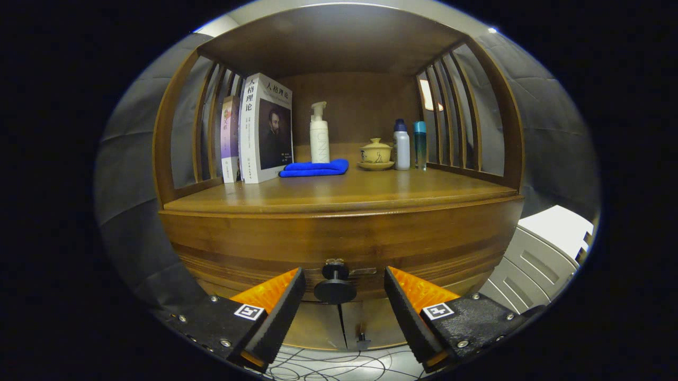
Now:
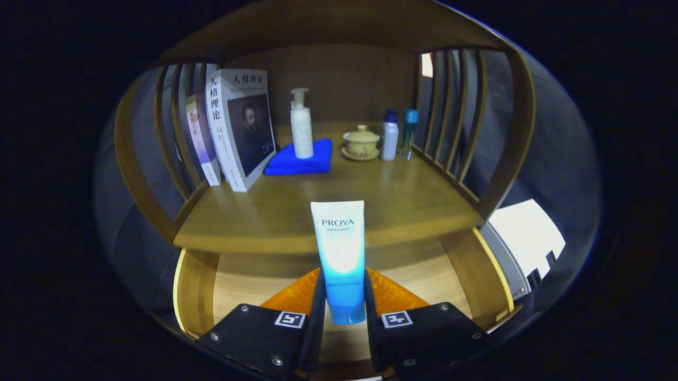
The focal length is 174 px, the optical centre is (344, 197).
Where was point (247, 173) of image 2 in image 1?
[262, 167]
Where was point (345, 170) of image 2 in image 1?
[361, 177]
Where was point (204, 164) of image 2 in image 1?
[225, 158]
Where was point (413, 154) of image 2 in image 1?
[428, 167]
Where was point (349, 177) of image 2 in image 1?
[365, 176]
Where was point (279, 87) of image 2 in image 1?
[301, 110]
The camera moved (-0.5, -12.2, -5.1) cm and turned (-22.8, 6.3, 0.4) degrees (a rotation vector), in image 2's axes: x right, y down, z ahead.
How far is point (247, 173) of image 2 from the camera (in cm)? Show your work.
Same point in image 1: (262, 167)
Lens distortion: too large to triangulate
Estimated depth ~ 28.6 cm
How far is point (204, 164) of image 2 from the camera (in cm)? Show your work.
Same point in image 1: (225, 158)
Lens distortion: too large to triangulate
Estimated depth ~ 26.5 cm
